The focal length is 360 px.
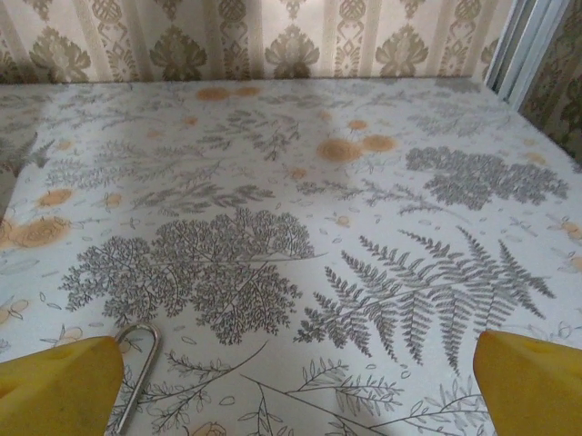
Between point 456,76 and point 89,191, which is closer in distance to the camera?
point 89,191

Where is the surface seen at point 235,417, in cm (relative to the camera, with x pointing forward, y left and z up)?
(16.0, 2.6, -9.1)

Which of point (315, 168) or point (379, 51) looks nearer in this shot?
point (315, 168)

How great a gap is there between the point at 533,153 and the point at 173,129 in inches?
13.64

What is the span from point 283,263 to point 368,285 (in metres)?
0.055

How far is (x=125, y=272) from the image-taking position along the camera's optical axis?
0.220 m

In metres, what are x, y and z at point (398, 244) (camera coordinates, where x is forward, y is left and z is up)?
(0.241, -0.071, -0.018)

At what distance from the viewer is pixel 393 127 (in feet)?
1.191

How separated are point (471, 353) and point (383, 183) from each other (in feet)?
0.483

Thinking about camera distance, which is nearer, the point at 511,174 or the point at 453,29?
the point at 511,174

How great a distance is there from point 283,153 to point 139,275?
0.164 m

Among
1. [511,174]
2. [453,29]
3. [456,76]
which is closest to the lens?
[511,174]

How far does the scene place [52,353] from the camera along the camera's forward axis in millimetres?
81

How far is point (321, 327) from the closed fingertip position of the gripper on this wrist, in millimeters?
105

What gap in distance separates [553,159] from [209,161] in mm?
313

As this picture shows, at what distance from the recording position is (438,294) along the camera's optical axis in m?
0.211

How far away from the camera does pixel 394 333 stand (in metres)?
0.192

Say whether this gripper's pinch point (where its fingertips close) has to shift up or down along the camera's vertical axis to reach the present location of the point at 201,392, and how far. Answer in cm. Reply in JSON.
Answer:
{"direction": "down", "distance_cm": 4.8}

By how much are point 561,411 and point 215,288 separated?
0.578ft

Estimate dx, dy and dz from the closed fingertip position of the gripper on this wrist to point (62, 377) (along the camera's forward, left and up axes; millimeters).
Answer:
(-21, 49, 3)

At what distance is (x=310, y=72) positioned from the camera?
46.6cm

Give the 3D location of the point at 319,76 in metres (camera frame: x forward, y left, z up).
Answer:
(0.471, -0.034, 0.187)

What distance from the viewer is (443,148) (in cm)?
33.4

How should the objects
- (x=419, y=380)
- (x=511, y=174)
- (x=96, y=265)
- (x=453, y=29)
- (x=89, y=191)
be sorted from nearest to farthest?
(x=419, y=380) < (x=96, y=265) < (x=89, y=191) < (x=511, y=174) < (x=453, y=29)

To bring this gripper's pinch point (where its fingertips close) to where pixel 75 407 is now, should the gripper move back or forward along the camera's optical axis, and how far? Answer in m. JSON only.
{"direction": "back", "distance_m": 0.018}

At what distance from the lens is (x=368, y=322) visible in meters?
0.197

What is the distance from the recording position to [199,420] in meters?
0.159
